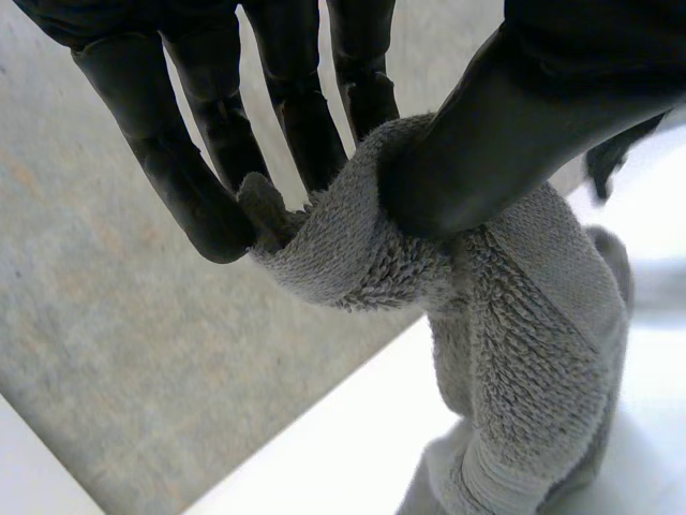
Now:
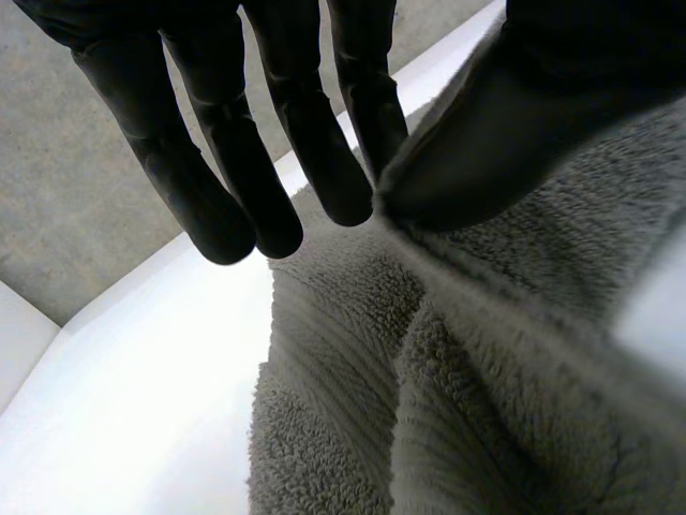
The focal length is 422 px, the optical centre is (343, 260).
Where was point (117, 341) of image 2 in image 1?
out of view
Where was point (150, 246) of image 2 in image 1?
[238, 456]
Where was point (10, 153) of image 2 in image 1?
[127, 372]
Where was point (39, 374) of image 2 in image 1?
out of view
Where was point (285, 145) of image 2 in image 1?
[370, 350]
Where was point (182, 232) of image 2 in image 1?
[270, 440]
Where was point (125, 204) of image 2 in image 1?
[220, 414]
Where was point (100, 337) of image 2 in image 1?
out of view
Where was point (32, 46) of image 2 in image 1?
[163, 282]
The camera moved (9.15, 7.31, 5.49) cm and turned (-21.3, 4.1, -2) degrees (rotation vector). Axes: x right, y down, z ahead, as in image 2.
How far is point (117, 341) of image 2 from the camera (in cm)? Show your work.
Match in image 1: out of view, so can't triangulate
Estimated depth ≈ 48.0 cm
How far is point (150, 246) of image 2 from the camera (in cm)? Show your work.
Match in image 1: (238, 456)
Lens distortion: small
Without the rotation = (238, 456) rotated by (21.3, -4.1, 2) degrees = (213, 285)
Shift in x = 213 - 150 = 63 px
Pixels from centre = 213 - 343 = -130 px
Depth = (focal length · move right - pixels from centre · move ahead) / shift = (422 · 9.15 - (-130) · 5.49) / 63 = (3861.3 - (-713.7)) / 63 = 4575 / 63 = 72.6 cm
